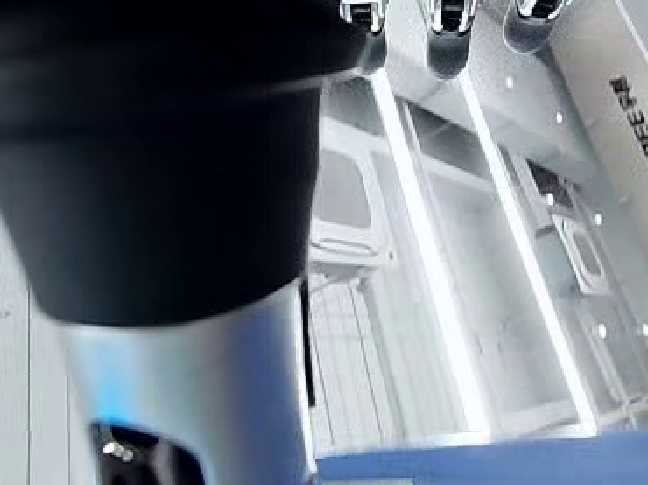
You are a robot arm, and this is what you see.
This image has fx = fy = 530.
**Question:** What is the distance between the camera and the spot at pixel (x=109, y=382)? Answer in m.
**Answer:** It's about 0.068 meters away.

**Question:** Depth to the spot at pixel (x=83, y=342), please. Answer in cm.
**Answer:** Roughly 6.7 centimeters.

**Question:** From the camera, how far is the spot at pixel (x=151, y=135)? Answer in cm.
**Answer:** 5.2 centimeters or so.

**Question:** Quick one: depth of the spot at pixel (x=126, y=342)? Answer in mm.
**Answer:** About 65 millimeters from the camera.

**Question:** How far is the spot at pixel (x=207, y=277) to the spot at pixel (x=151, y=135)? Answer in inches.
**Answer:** My estimate is 0.7 inches.

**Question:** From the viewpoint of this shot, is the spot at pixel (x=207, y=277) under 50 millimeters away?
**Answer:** No

